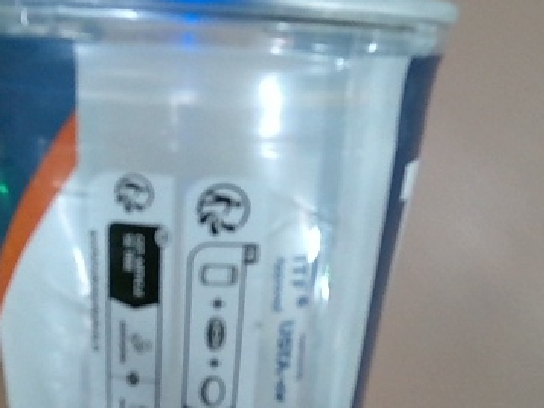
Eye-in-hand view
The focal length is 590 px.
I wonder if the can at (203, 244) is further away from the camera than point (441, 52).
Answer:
no
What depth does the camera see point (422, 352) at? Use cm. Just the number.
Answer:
43.5
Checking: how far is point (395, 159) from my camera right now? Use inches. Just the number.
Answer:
9.4
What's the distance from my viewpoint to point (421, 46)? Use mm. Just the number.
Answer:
310
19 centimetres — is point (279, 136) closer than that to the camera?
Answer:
yes
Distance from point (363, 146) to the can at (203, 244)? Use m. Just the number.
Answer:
0.038
